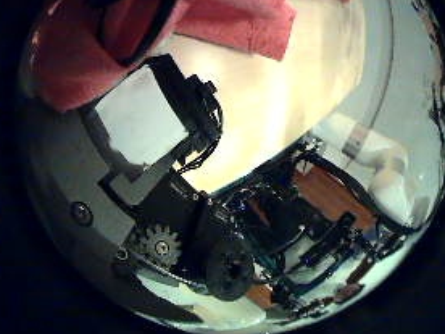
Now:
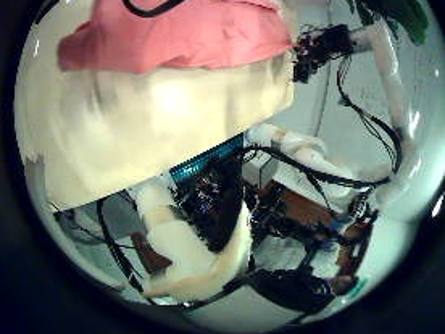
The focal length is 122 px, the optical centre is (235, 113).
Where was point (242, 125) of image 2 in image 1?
[312, 120]
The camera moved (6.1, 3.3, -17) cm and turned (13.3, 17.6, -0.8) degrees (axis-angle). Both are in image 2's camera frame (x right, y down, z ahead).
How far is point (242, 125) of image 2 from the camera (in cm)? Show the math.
Match in image 1: (312, 120)
Lens distortion: too large to triangulate
Estimated depth ≈ 43.0 cm
